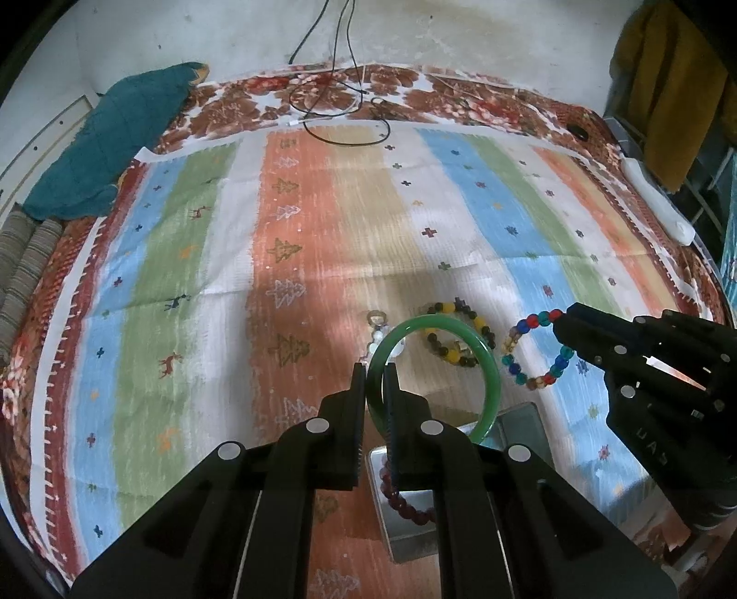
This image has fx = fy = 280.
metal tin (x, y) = (410, 530)
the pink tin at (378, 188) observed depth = Not visible
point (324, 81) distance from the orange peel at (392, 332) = Orange peel not found
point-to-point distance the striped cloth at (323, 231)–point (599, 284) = 445 mm
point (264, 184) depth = 394 mm
